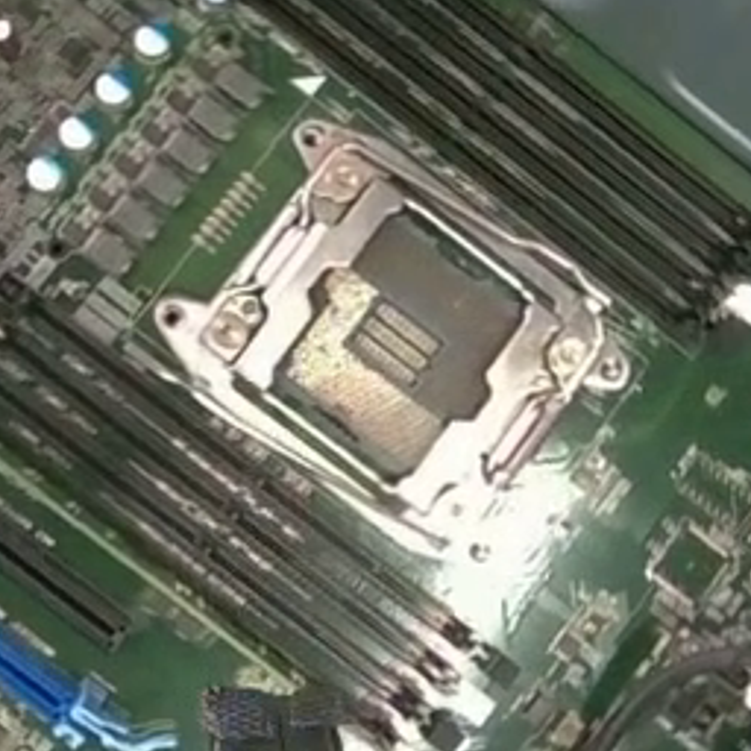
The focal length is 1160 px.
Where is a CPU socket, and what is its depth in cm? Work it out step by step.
Position in the image: (400, 344)
Endpoints: (261, 240), (538, 438)
Size in pixels = √((538 - 261)² + (438 - 240)²) = 340 px
Physical size ≈ 8.3 cm
Distance from the camera = focal length × physical size / size in pixels = 1160 × 8.3 / 340 = 28.3 cm
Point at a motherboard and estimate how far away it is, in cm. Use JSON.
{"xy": [242, 309], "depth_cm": 28.1}
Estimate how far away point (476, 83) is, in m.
0.29
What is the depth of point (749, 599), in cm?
28.8
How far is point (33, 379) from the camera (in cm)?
28.0
